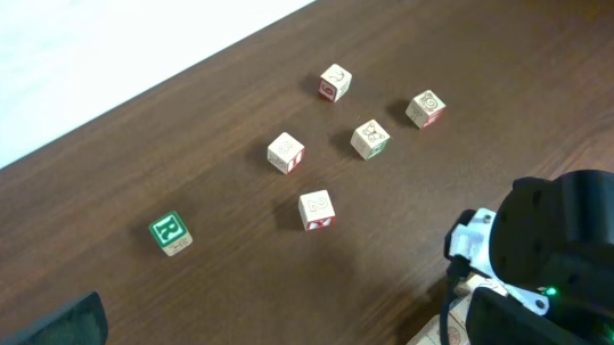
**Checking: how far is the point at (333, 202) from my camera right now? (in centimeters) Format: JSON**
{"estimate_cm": 42.7}

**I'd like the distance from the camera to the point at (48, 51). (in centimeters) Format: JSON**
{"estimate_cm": 35.7}

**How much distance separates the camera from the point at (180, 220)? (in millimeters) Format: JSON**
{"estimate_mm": 368}

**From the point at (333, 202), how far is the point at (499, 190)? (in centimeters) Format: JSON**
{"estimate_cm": 20.3}

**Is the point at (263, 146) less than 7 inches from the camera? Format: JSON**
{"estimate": false}

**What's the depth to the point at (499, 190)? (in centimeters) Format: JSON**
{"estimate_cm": 45.3}

